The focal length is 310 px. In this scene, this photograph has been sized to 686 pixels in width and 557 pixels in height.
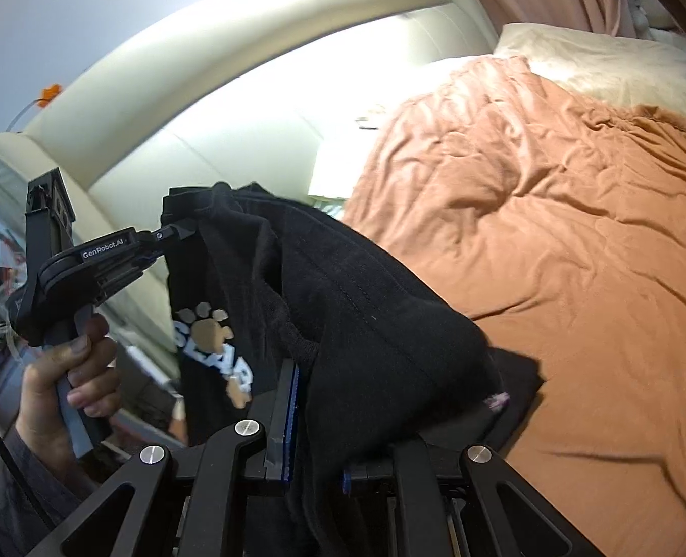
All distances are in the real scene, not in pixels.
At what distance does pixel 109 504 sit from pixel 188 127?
0.92m

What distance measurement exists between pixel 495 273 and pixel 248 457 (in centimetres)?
33.4

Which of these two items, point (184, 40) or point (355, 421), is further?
point (184, 40)

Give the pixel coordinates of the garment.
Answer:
[344, 302]

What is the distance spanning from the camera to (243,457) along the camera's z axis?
68mm

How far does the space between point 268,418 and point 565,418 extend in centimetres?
23.3

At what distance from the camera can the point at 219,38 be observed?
73.8 centimetres

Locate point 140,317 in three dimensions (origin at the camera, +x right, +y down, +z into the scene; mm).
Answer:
(-507, 94, 683)

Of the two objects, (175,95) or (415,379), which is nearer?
(415,379)

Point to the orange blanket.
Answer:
(545, 226)

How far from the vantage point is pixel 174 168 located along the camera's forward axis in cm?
73.4

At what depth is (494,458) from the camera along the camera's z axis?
0.218 ft

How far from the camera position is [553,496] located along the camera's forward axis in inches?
5.77

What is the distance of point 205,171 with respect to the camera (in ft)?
2.55

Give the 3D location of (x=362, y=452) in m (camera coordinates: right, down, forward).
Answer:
(0.006, 0.048, 0.079)

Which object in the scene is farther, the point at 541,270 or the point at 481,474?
the point at 541,270

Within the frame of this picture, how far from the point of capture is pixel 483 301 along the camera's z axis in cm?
31.5

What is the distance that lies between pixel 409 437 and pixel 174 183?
859 mm

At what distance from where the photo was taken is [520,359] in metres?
0.24
